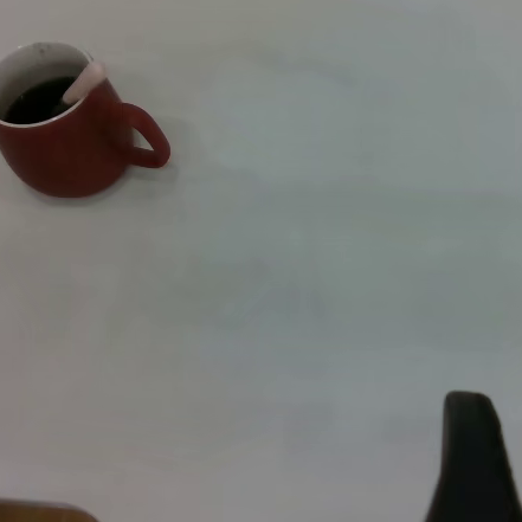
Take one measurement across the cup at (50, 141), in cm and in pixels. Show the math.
True size ≈ 10.1 cm
Edges: (17, 174), (111, 84)
Size in pixels = √((111 − 17)² + (174 − 84)²) = 130 px
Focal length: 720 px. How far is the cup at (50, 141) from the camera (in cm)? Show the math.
Distance = focal length × true size / size in pixels = 720 × 10.1 / 130 = 55.9 cm
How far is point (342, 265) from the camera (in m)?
0.543
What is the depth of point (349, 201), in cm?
57.1
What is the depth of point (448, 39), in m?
0.657
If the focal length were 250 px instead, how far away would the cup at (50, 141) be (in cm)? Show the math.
Distance = focal length × true size / size in pixels = 250 × 10.1 / 130 = 19.4 cm
